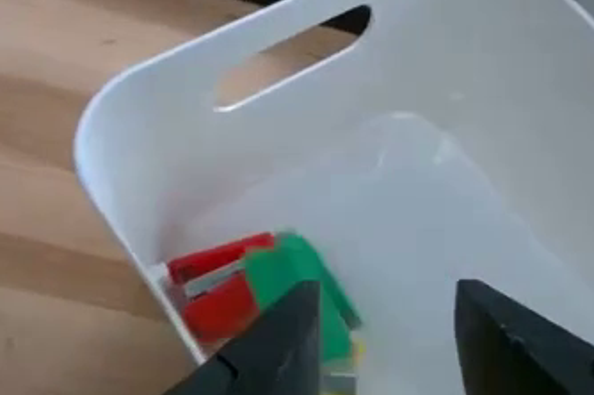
Compute the distance between the fingertips and the white bin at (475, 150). Reply in plain English.
Answer:
It's 0.132 metres.
